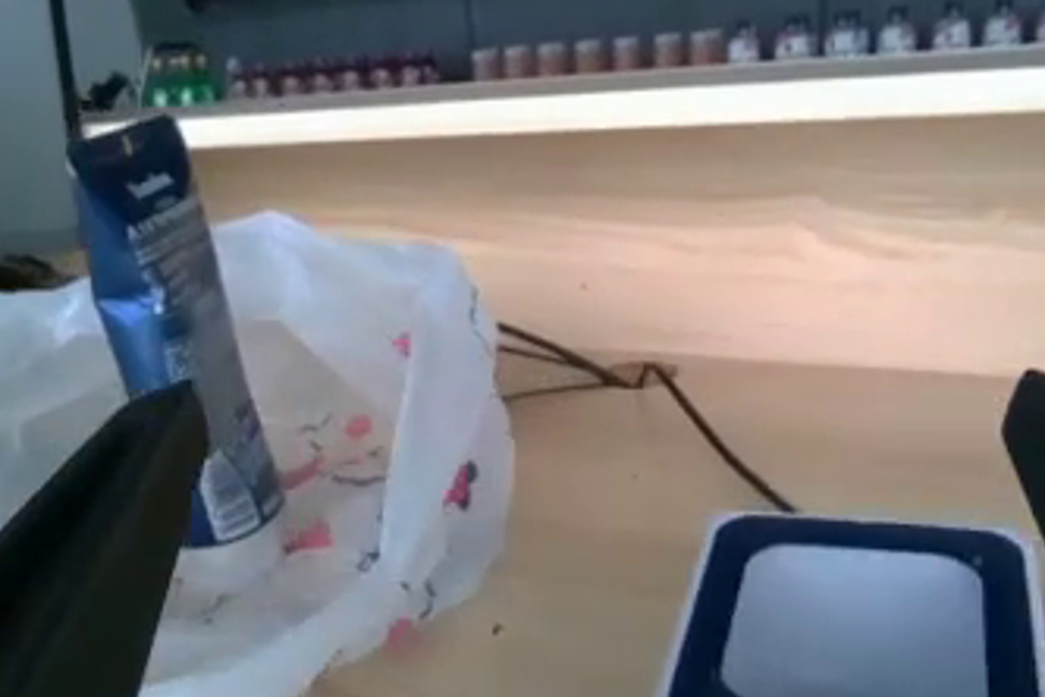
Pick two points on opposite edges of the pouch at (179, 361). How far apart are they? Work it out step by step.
Physical size ≈ 17.4 cm
Endpoints: (114, 130), (231, 544)
Size in the image = sqrt((231 - 114)^2 + (544 - 130)^2) = 430 px
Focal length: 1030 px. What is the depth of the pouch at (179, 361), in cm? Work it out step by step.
Depth = focal length * physical size / size in the image = 1030 * 17.4 / 430 = 41.7 cm
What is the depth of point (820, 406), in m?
0.585
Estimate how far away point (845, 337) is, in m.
0.606
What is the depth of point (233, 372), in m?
0.451
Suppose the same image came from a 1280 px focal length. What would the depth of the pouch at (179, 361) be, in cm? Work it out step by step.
Depth = focal length * physical size / size in the image = 1280 * 17.4 / 430 = 51.8 cm
